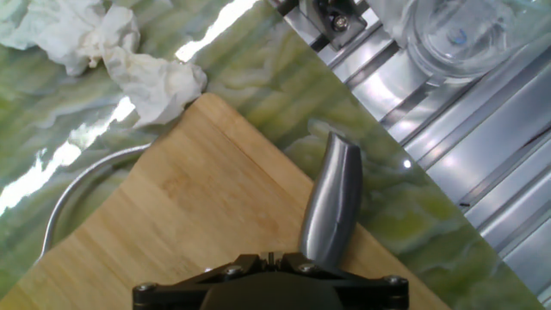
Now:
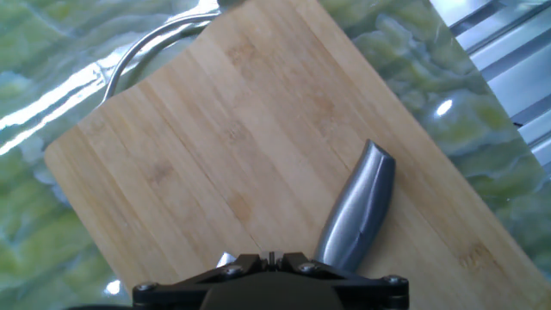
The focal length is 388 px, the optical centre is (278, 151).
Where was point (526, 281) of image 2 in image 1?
out of view
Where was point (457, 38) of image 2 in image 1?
[389, 131]
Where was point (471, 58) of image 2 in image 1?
[405, 149]
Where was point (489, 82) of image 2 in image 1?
[427, 171]
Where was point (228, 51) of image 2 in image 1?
[162, 184]
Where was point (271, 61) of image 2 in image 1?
[208, 188]
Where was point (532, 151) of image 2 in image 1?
[481, 234]
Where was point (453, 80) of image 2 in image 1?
[392, 175]
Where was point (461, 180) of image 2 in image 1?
[415, 284]
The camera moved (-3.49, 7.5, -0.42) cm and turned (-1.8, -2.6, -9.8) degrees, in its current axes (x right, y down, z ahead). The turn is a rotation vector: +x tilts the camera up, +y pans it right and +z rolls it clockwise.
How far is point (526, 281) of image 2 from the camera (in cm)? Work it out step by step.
Same point in image 1: out of view, so can't triangulate
Estimated depth ≈ 25.1 cm
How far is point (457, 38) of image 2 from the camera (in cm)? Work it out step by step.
Same point in image 1: (389, 131)
Lens distortion: small
Corrected for the turn = (389, 131) rotated by (1.8, 2.6, 9.8) degrees = (411, 139)
Disparity in y = 139 - 38 = 101 px
Pixels from centre = 139 - 151 = -12 px
Depth = (focal length × move down - pixels from centre × move ahead) / disparity = (388 × 7.5 - (-12) × (-0.42)) / 101 = (2910 - 5.04) / 101 = 2904.96 / 101 = 28.8 cm
